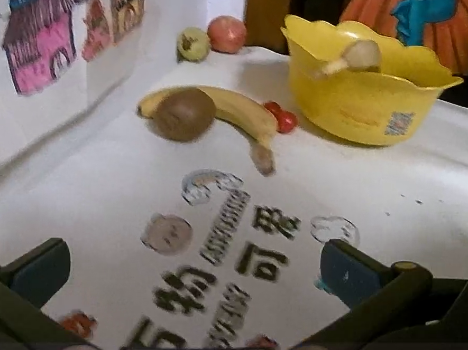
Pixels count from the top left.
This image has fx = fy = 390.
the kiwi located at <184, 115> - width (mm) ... 60
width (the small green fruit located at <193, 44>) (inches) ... 2.0
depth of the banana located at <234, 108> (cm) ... 41.8
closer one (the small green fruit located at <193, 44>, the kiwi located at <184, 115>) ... kiwi
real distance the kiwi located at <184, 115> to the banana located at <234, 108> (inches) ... 2.8
